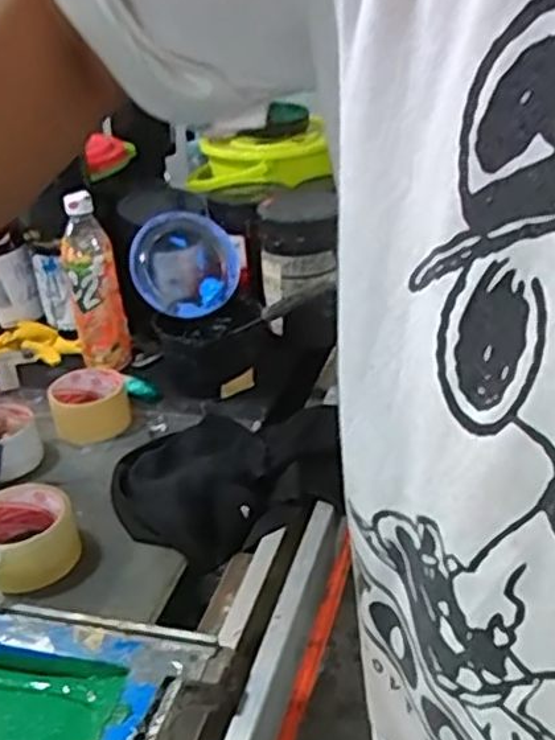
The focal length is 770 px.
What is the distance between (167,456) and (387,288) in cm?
48.9

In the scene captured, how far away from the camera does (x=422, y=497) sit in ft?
1.01

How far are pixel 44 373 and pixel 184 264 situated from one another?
0.765 feet

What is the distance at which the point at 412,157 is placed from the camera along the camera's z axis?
0.28 m

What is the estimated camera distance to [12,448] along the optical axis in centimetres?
77.3

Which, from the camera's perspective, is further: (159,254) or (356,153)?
(159,254)

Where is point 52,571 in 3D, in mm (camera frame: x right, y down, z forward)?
(-198, 178, 648)

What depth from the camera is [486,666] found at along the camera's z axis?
0.951ft

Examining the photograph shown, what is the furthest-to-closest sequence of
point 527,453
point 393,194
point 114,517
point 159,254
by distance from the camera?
point 159,254 → point 114,517 → point 393,194 → point 527,453

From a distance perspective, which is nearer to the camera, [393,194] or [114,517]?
[393,194]

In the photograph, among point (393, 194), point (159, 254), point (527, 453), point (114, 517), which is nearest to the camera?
point (527, 453)

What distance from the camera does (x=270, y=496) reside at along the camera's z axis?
27.30 inches

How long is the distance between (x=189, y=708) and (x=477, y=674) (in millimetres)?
254

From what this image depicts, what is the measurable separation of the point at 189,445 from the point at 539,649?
525 mm

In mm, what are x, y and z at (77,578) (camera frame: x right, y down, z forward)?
(-177, 184, 652)

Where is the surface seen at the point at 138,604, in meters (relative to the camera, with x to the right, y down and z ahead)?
(-0.118, 0.199, 0.623)

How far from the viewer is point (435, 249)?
10.65 inches

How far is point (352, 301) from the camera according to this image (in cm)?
32.9

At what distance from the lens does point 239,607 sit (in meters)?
0.57

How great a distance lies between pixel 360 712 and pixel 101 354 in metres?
0.94

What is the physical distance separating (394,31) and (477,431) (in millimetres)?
134

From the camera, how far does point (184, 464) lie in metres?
0.74

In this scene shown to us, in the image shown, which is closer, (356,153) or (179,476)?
(356,153)
